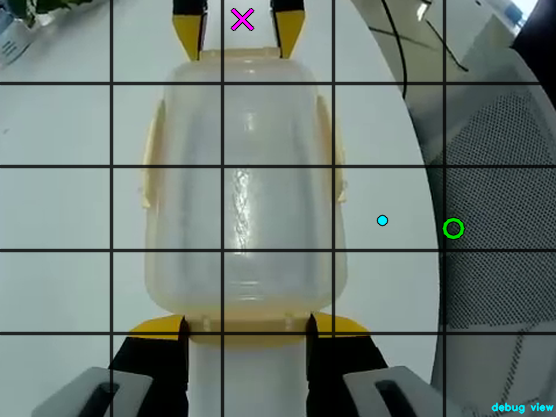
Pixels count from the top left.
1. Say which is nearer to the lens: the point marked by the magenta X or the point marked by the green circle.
the point marked by the green circle
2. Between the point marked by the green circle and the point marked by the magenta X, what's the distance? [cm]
40.2 cm
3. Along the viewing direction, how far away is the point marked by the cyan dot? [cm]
21.3 cm
